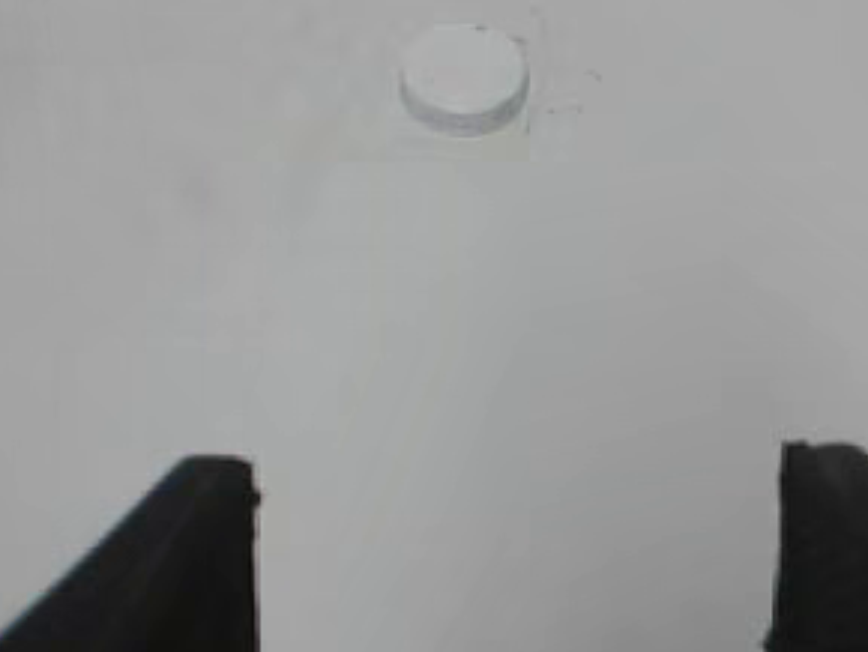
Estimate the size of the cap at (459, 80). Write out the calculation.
Real span ~ 3.9 cm
Endpoints: (399, 80), (528, 80)
Span in the image = 528 - 399 = 129 px
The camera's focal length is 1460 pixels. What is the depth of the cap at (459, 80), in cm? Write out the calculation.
Distance from the camera = focal length * real span / span in the image = 1460 * 3.9 / 129 = 44.1 cm
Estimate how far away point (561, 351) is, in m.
0.396
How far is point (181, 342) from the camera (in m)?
0.389
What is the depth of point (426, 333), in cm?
39.6
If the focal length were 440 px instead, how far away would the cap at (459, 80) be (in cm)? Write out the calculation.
Distance from the camera = focal length * real span / span in the image = 440 * 3.9 / 129 = 13.3 cm
